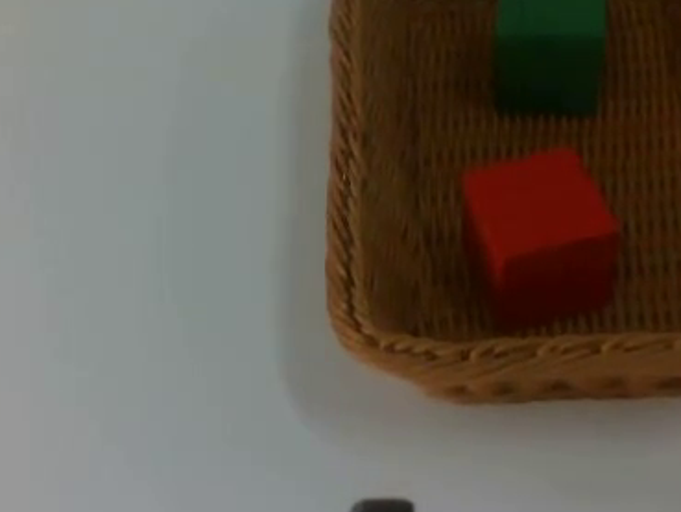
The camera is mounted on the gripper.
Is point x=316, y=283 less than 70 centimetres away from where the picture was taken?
yep
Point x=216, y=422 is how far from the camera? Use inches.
18.4 inches
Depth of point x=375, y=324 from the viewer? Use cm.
41.9 centimetres
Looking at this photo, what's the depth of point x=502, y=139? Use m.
0.542 metres
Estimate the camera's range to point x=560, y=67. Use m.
0.520 metres
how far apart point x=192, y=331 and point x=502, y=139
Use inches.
6.8 inches
